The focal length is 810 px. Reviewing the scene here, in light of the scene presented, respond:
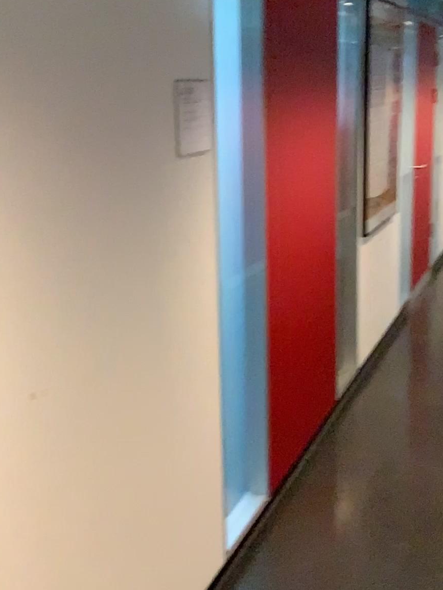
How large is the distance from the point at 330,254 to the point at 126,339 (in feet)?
6.27

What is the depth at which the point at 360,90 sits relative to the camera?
4103 mm

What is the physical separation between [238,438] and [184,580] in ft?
1.73

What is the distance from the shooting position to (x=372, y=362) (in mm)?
4937

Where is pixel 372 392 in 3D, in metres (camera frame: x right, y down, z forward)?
(0.83, 0.54, 4.53)

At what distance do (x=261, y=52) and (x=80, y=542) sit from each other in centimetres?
174

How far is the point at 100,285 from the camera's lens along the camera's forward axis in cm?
192

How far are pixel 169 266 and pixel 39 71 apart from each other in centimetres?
78

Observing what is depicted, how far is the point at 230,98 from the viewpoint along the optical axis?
261cm

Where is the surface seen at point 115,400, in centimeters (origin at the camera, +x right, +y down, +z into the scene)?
(-26, 26, 204)

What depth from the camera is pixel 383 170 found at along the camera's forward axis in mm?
4775

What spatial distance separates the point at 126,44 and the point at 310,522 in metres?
2.05

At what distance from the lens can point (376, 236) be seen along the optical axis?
4729mm

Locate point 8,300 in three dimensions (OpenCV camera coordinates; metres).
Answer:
(-0.42, 0.01, 1.61)

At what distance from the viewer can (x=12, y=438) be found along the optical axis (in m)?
1.66

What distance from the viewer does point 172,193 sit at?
225cm

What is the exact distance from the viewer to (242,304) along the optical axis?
2.84 metres

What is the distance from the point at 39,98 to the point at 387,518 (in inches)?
90.1
